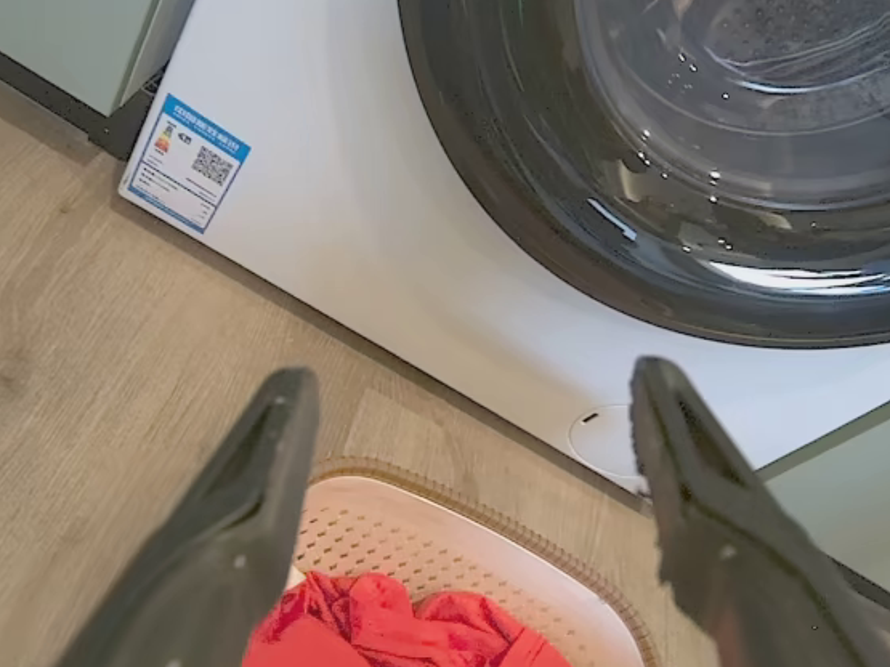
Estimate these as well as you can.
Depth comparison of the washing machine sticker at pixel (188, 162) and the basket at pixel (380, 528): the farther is the washing machine sticker.
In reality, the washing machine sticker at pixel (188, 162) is 7.0 centimeters wide.
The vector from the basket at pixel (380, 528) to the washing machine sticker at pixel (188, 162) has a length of 31.1 centimeters.
